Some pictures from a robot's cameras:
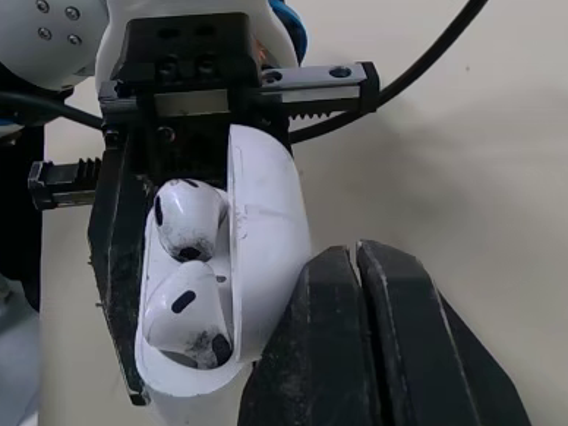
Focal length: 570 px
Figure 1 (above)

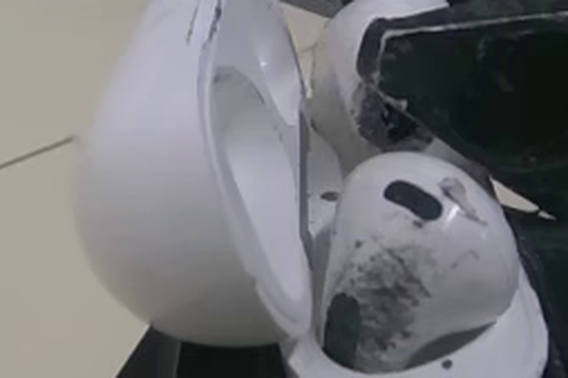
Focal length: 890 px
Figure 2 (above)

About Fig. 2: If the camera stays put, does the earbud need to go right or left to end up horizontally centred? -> Left.
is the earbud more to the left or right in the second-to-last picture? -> Left.
